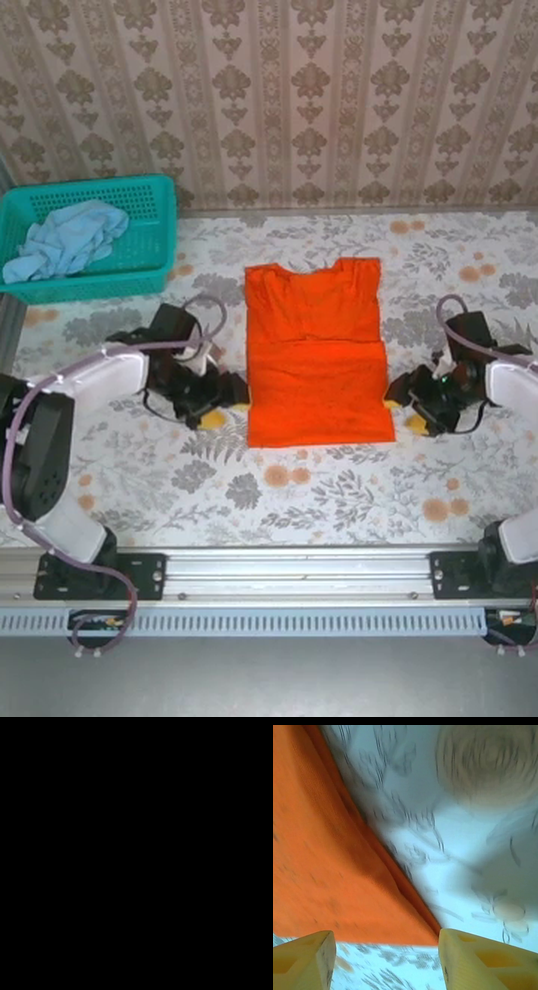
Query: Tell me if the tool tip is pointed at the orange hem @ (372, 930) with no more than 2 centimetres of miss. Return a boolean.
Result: False
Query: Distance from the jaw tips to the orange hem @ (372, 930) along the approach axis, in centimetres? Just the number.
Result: 4.5
